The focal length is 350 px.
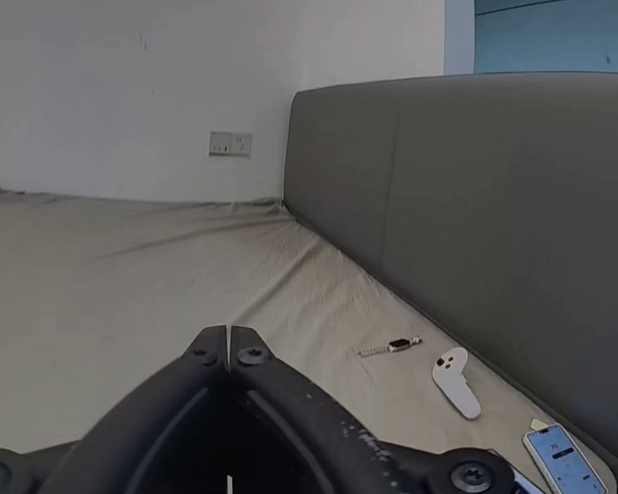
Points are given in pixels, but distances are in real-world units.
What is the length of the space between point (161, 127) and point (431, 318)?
1.168 metres

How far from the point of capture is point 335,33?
1.116 m

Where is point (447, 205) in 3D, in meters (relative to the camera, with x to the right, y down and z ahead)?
(0.276, -0.073, 0.665)

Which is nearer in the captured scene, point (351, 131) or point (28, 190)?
point (351, 131)

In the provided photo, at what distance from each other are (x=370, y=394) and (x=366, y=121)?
0.674 meters

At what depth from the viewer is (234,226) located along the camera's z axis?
1.171 meters

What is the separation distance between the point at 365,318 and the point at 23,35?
1535 mm

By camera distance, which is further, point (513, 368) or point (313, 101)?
point (313, 101)

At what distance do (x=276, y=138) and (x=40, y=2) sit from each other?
3.856 ft

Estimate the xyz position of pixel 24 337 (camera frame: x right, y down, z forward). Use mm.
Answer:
(-446, 175, 434)

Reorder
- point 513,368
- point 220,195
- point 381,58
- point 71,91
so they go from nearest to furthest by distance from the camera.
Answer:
point 513,368 → point 381,58 → point 71,91 → point 220,195

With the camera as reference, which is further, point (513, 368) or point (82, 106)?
point (82, 106)

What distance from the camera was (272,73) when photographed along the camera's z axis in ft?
4.393

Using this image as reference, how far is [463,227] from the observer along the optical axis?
2.069ft

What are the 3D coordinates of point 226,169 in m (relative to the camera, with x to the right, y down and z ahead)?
(-0.345, -0.324, 1.412)

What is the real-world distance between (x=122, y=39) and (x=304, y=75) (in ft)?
2.564

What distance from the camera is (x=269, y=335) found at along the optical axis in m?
0.621

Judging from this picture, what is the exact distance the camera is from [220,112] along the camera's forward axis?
1.312 meters

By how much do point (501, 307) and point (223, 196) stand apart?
3.872 ft

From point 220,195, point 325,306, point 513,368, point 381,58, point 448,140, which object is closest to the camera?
point 513,368

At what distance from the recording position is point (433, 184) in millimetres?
693

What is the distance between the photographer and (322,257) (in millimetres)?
1018

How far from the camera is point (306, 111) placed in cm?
124.7
